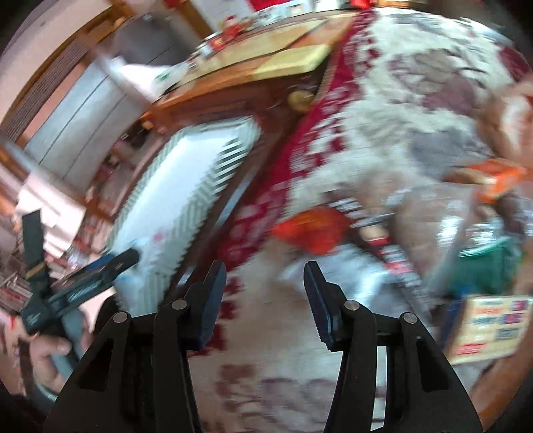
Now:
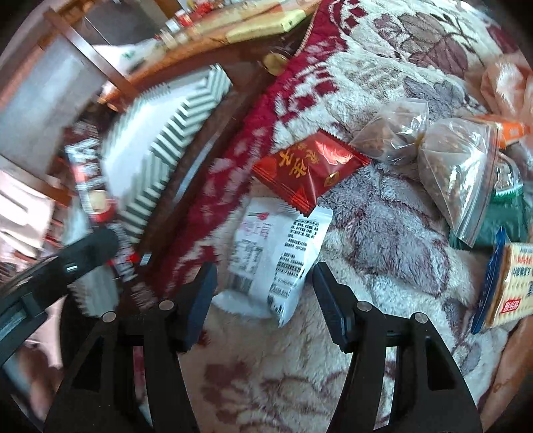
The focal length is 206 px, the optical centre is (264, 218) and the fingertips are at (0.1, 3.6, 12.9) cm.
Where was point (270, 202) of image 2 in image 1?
[286, 252]
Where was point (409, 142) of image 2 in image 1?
[393, 211]
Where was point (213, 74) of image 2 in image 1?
[243, 123]
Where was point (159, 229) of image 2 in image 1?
[197, 258]
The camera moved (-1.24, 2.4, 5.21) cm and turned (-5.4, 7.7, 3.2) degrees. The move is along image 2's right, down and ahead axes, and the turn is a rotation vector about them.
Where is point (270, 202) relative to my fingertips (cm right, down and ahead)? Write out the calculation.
In image 1: (286, 252)
Lens distortion: small
Without the rotation = (286, 252) rotated by (5.4, -7.7, -3.2) degrees = (259, 232)
Disparity in y = 232 − 202 = 30 px
Pixels from centre = 232 − 218 = 14 px
Depth = (focal length × move down − pixels from centre × move ahead) / disparity = (206 × 2.4 − 14 × 5.21) / 30 = (494.4 − 72.94) / 30 = 421.46 / 30 = 14.0 cm
Right of the camera = (x − centre x) × depth / focal length = (270 − 264) × 14.0 / 206 = 0.4 cm
Down from the camera = (y − centre y) × depth / focal length = (202 − 218) × 14.0 / 206 = -1.1 cm
From the fingertips = (right, down, depth) − fingertips = (0.4, -1.1, 14.0) − (0.1, 3.6, 12.9) = (0.3, -4.7, 1.1) cm
Between the fingers? no
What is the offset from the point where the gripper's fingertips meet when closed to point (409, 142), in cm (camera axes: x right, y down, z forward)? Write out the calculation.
In image 1: (393, 211)
Lens distortion: too large to triangulate
Depth by eye ≈ 10.8 cm
Right of the camera ≈ 9.9 cm
Down from the camera ≈ -5.2 cm
From the fingertips = (right, down, depth) − fingertips = (9.9, -5.2, 10.8) − (0.1, 3.6, 12.9) = (9.8, -8.8, -2.1) cm
Between the fingers? no
